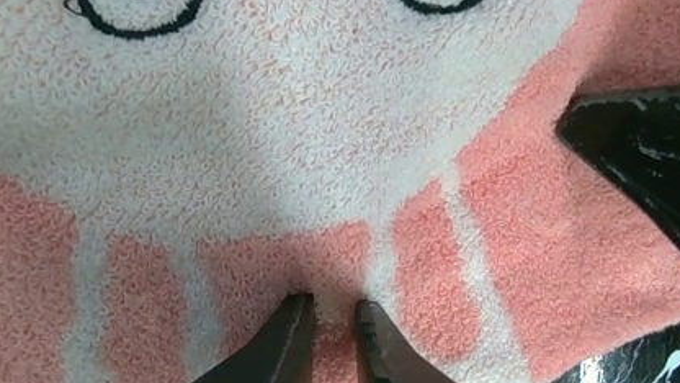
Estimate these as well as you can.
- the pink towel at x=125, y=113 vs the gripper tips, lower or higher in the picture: higher
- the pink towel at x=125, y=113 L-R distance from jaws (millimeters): left 33
